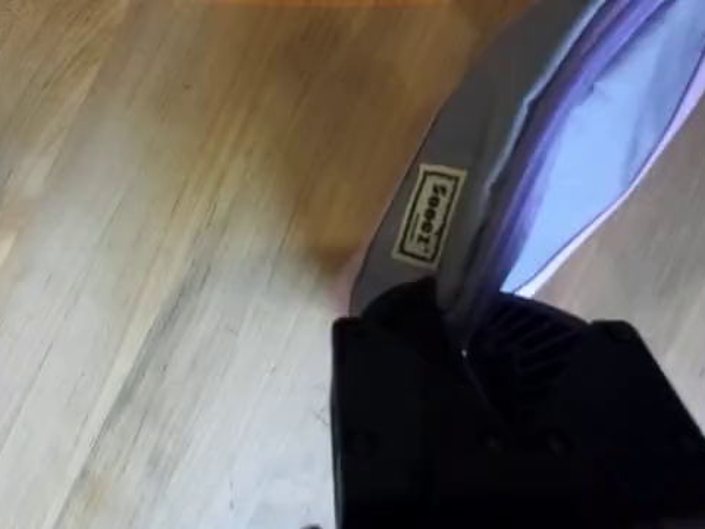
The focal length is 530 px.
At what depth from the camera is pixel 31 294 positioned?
0.918ft

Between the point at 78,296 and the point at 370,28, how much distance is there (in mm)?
207

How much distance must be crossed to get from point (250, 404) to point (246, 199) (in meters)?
0.105

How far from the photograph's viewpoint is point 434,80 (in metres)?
0.270

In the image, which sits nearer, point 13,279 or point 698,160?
point 698,160

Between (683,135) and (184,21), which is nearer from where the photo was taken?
(683,135)

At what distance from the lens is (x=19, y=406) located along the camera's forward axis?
0.277 meters

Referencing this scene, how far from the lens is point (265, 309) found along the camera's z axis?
0.270 m

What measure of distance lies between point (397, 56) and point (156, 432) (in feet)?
0.749

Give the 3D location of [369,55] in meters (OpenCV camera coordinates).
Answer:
(0.008, -0.106, 0.274)

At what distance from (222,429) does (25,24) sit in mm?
248

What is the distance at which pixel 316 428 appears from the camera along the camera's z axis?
0.265m

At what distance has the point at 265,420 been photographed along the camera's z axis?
0.267 metres

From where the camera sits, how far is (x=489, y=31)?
269 millimetres

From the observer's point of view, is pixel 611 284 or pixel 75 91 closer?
pixel 611 284

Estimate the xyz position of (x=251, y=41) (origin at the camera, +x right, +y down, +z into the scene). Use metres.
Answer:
(-0.053, -0.117, 0.279)

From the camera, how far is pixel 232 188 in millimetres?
275

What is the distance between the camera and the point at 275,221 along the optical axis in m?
0.272

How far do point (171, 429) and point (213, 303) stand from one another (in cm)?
6.9

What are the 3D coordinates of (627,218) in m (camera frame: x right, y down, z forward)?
(0.129, -0.022, 0.260)

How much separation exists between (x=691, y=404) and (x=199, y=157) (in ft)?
0.867
